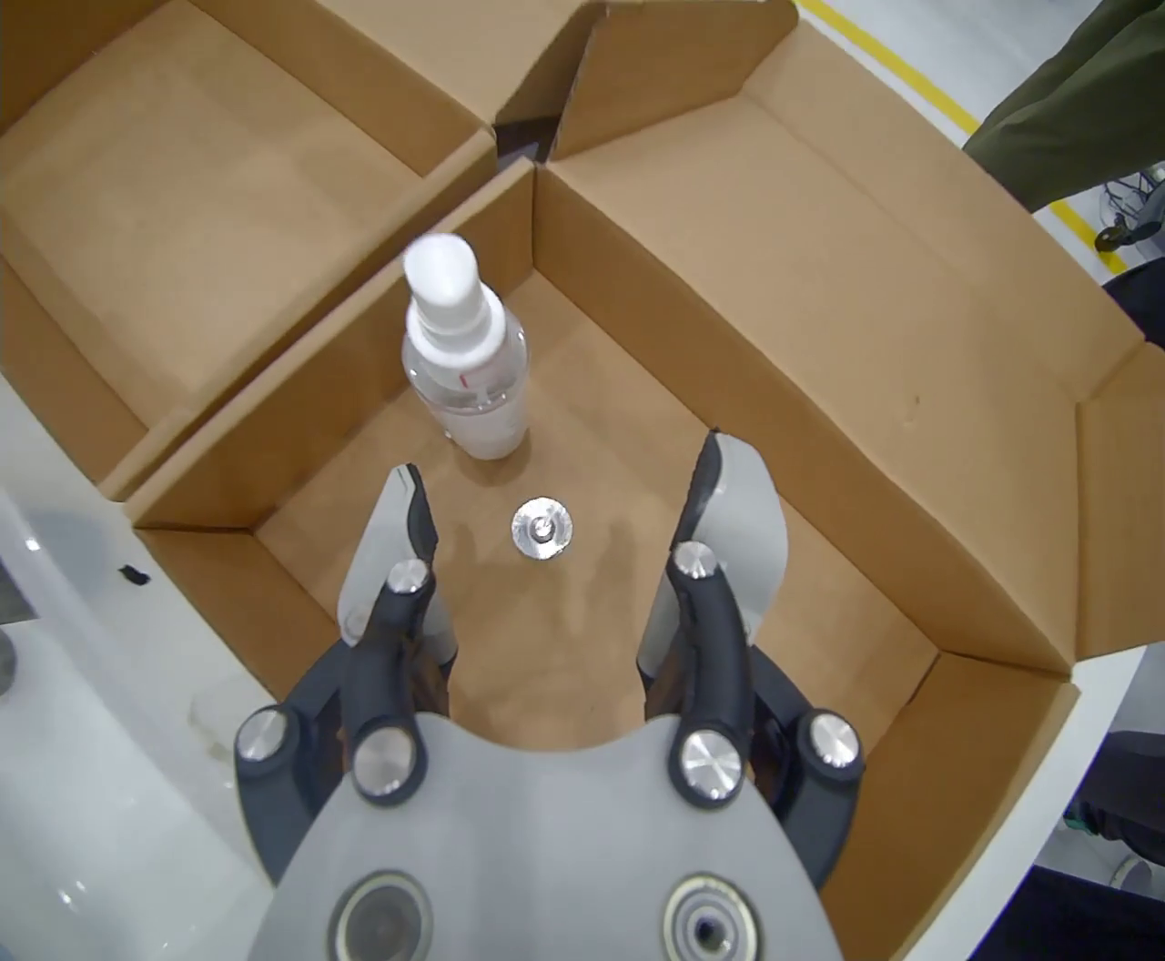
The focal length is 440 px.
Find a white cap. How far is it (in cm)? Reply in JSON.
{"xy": [442, 278], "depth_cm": 9.2}
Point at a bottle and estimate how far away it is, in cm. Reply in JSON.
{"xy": [467, 355], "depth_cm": 11.5}
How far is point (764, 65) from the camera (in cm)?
26.9
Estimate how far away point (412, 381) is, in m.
0.134
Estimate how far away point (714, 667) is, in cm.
7.0
